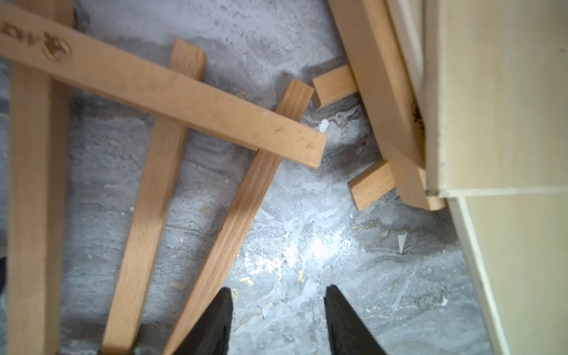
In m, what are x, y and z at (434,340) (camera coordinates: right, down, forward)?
(0.172, 0.165, 0.220)

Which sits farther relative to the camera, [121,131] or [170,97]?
[121,131]

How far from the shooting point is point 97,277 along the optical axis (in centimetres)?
14.8

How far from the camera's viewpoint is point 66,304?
147mm

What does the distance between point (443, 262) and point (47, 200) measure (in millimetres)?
320

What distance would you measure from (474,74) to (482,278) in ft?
0.332

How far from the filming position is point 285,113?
136 millimetres

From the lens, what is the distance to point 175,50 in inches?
4.85

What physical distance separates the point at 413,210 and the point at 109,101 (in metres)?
0.257

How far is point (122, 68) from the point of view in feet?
0.304

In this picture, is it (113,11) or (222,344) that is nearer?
(222,344)

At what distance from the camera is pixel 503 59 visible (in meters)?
0.099

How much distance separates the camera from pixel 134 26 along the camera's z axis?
0.128 metres

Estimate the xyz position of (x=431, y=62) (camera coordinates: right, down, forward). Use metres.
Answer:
(0.070, -0.051, 0.092)

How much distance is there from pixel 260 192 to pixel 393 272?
0.157 meters

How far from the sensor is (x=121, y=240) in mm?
147

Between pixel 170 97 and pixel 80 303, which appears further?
pixel 80 303

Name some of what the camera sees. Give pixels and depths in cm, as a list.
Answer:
- bar (172, 92): 9.8 cm
